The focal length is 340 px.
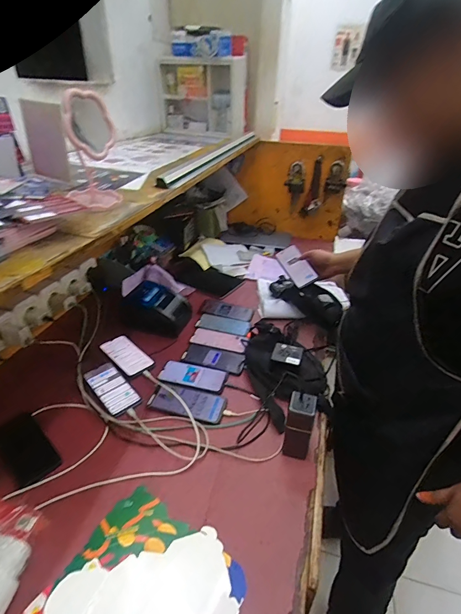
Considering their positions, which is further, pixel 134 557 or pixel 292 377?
pixel 292 377

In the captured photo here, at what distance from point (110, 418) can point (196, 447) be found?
0.203 meters

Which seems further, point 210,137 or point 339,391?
point 210,137

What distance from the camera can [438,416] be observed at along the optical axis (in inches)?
27.23

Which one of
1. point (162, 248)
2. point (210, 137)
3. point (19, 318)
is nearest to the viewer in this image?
point (19, 318)

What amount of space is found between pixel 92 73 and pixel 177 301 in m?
0.910

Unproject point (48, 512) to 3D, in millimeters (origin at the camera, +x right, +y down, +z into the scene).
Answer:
(-296, 336, 562)

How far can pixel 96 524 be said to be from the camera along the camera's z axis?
1.878 feet

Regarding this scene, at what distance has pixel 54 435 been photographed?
700 mm

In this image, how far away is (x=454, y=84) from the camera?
520 millimetres

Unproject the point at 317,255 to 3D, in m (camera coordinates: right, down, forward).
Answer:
(0.277, -0.165, 1.101)

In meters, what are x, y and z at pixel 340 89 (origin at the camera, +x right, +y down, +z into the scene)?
(0.209, -0.415, 0.657)

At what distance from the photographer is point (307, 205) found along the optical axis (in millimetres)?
1660

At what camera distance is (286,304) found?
1129mm

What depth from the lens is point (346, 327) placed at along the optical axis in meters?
0.758

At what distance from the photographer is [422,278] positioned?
572 millimetres

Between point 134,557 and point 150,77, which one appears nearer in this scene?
point 134,557

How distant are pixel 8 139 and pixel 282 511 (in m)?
0.837

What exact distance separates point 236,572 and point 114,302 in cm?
79.7

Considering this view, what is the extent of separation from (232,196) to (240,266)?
0.517 metres

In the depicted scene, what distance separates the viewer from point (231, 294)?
1.275 m

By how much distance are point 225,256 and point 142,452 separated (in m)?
0.956

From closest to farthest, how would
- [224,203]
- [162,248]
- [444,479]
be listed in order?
[444,479]
[162,248]
[224,203]
